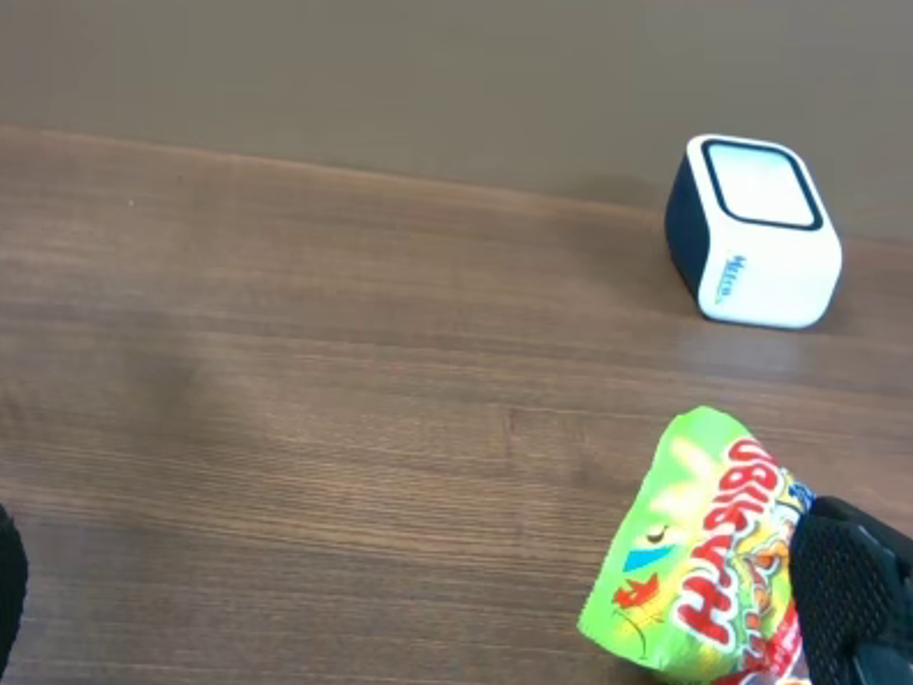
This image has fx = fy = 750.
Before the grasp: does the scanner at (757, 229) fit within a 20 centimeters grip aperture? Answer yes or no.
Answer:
Yes.
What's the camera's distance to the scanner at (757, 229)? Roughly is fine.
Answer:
47 centimeters.
